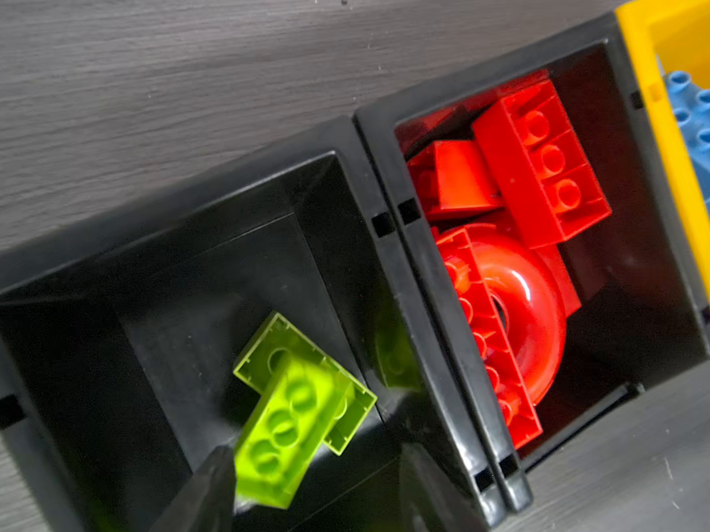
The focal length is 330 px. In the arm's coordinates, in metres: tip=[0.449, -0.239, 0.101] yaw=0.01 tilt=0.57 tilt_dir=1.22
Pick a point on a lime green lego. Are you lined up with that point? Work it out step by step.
Lime green lego: pixel (286, 431)
Going straight down, the gripper lands at: (289, 421)
Offset right in the picture ~ -0.002 m
Offset up in the picture ~ -0.003 m
Picture right, in the arm's axes = (cos(yaw), sin(yaw)) = (cos(0.01), sin(0.01)) = (1.000, 0.010)
Picture up, in the arm's axes = (-sin(yaw), cos(yaw)) = (-0.010, 1.000)
Move = offset right * picture right + offset up * picture up = -0.002 * (1.000, 0.010) + (-0.003) * (-0.010, 1.000) = (-0.002, -0.003) m
Goal = tip + move = (0.449, -0.239) + (-0.002, -0.003) = (0.447, -0.242) m
Length of the move = sqrt((-0.002)**2 + (-0.003)**2) = 0.004 m
Lined up (within 0.02 m)? 0.004 < 0.02, so yes
